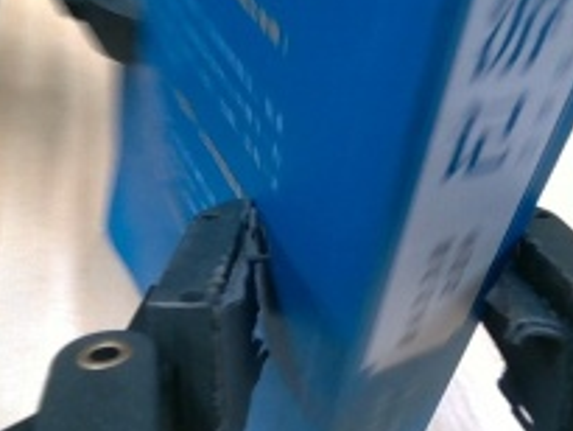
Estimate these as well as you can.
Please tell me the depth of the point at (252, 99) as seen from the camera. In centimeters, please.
About 11.4 centimeters from the camera.

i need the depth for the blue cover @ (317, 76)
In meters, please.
Estimated at 0.091 meters.

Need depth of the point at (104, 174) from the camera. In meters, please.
About 0.303 meters.

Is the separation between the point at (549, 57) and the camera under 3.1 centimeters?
no

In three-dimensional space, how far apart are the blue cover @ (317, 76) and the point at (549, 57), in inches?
It comes to 1.5 inches.

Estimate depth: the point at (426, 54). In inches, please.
2.6 inches, roughly.

